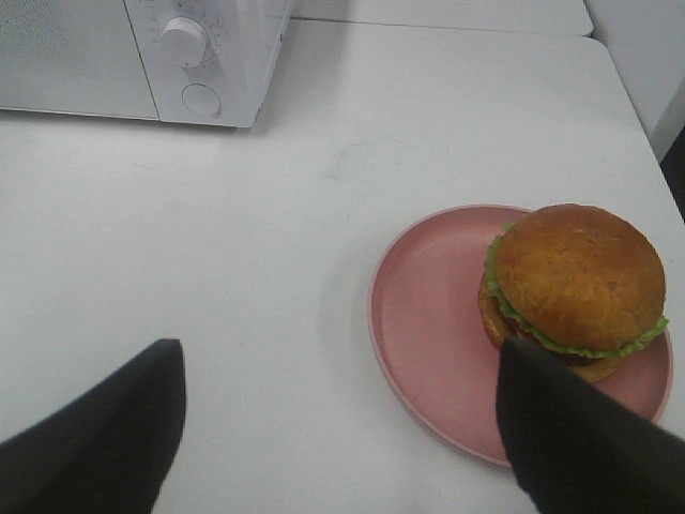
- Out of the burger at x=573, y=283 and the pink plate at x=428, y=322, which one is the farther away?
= pink plate
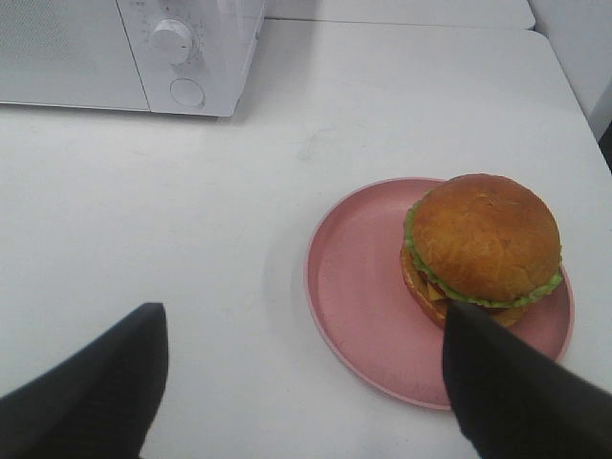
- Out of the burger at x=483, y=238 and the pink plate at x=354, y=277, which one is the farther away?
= pink plate
